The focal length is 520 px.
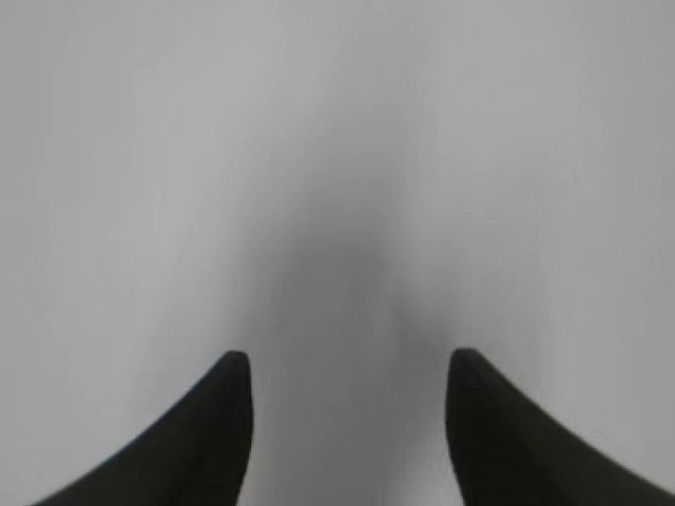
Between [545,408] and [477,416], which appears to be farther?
[545,408]

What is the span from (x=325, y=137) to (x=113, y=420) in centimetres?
16.5

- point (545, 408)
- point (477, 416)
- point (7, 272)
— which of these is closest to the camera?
point (477, 416)

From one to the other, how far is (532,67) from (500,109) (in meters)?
0.027

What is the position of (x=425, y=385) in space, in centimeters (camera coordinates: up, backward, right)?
(-6.3, -21.9, 3.7)

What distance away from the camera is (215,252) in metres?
0.253

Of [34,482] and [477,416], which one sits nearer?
[477,416]

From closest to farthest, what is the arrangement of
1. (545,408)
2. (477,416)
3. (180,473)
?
(180,473) < (477,416) < (545,408)

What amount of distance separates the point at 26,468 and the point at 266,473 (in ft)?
0.362

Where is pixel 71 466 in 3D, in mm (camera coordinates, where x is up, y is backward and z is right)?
(-102, -231, -118)

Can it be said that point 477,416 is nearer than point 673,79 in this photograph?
Yes

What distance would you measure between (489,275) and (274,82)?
0.150 m

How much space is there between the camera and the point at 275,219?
25.3 centimetres

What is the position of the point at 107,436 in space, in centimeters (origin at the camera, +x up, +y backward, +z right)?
(-9.0, -23.3, -10.3)

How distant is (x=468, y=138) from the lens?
0.250m

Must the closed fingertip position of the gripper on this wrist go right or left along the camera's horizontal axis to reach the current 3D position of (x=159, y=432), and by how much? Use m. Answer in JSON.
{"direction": "left", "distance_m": 0.031}

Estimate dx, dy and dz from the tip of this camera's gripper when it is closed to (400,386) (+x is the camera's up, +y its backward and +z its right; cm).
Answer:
(-2.9, -10.1, 2.4)

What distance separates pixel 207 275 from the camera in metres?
0.250

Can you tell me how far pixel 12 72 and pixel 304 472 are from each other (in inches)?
11.09

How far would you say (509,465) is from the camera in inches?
3.27

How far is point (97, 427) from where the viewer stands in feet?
0.771

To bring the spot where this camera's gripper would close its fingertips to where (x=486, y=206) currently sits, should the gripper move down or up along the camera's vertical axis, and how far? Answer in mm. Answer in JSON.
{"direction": "up", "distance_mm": 49}

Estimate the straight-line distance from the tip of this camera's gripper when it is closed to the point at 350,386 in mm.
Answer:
108

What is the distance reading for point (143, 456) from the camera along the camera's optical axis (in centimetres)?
7.7

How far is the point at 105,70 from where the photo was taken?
0.986 ft

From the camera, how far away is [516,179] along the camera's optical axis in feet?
0.786

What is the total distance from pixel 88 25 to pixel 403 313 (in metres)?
0.255
